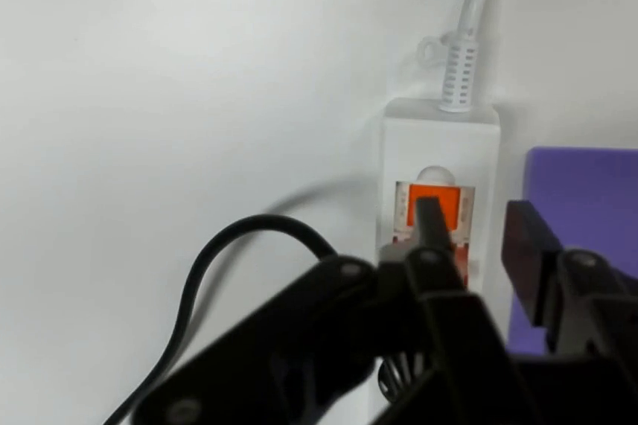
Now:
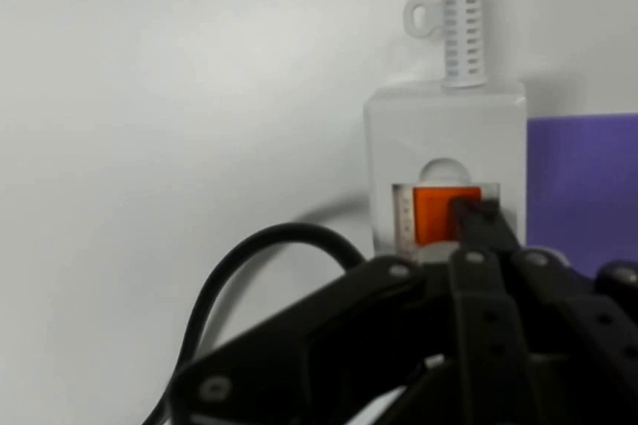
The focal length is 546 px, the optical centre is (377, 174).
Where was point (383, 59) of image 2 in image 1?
[400, 79]
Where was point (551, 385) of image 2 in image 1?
on the gripper
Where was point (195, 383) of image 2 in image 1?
on the gripper
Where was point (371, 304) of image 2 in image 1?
on the gripper
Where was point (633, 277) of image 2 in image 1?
on the gripper
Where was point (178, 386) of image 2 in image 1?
on the gripper
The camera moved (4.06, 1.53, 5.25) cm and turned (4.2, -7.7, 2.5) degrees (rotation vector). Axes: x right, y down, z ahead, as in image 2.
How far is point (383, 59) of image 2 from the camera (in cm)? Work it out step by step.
Same point in image 1: (400, 79)
Lens distortion: small
Corrected for the turn = (400, 79) rotated by (-4.2, 7.7, -2.5) degrees = (470, 116)
Disparity in x = 470 - 383 = 87 px
Pixels from centre = 470 - 377 = 93 px
Depth = (focal length * move right - pixels from centre * move ahead) / disparity = (546 * 4.06 - 93 * 5.25) / 87 = (2216.76 - 488.25) / 87 = 1728.51 / 87 = 19.9 cm
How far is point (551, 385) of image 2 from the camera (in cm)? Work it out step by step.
Same point in image 1: it moves with the camera, so can't triangulate
Depth ~ 8.9 cm
